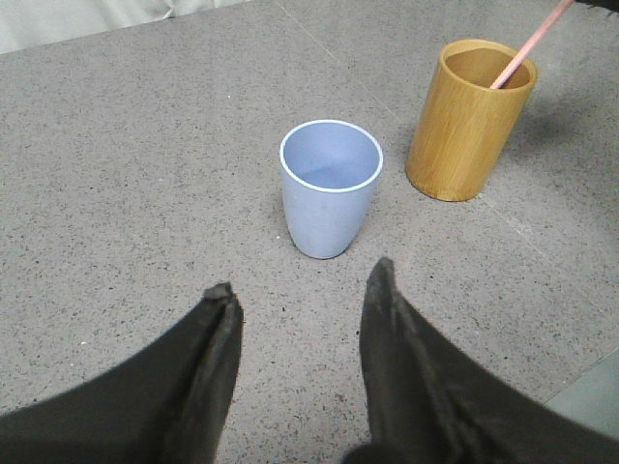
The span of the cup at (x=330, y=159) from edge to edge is 6.9 cm.
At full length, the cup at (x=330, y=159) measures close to 11.7 cm.
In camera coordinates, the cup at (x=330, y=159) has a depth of 40.6 cm.
